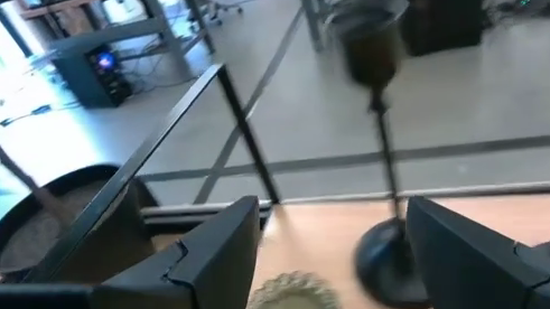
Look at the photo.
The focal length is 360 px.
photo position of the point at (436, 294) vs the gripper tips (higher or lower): lower
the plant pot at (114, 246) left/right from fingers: 6.6 in left
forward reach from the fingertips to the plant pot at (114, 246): 6.4 in
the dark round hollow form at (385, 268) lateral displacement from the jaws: 1.7 in right
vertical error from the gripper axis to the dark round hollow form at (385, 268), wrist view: 3.8 in down
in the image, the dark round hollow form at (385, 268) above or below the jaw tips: below
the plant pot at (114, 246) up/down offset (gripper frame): 5.0 in down
